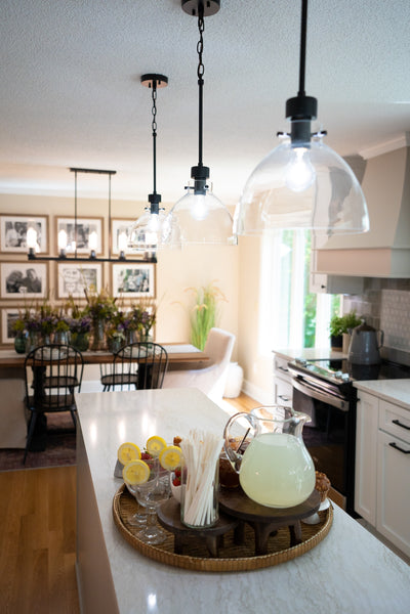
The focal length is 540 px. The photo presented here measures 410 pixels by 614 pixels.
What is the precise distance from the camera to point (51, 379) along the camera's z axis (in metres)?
4.50

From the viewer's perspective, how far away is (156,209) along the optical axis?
7.53 ft

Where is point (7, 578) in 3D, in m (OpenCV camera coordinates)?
(-1.01, 1.40, 2.76)

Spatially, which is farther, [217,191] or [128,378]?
[217,191]

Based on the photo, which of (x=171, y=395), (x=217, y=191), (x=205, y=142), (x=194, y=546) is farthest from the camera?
(x=217, y=191)

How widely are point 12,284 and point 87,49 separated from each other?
4.84 meters

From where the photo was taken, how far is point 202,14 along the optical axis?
170 centimetres

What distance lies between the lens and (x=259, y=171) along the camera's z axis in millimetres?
1077

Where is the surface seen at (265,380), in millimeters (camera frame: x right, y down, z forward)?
(719, 865, 6344)

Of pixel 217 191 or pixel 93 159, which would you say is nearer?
pixel 93 159

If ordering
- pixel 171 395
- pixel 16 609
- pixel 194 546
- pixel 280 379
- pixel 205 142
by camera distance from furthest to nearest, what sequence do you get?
1. pixel 280 379
2. pixel 205 142
3. pixel 171 395
4. pixel 16 609
5. pixel 194 546

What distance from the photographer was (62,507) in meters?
3.63

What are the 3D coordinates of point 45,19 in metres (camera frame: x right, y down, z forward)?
(-0.54, -0.97, 1.81)

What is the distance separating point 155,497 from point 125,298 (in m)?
5.39

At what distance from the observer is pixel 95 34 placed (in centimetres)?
191

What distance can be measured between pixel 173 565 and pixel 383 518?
81.3 inches

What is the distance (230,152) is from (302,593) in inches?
129

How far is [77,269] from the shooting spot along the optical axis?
21.8 feet

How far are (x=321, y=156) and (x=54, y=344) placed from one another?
369 centimetres

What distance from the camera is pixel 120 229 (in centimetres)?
675

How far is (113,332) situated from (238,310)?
282 cm

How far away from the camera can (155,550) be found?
132 cm
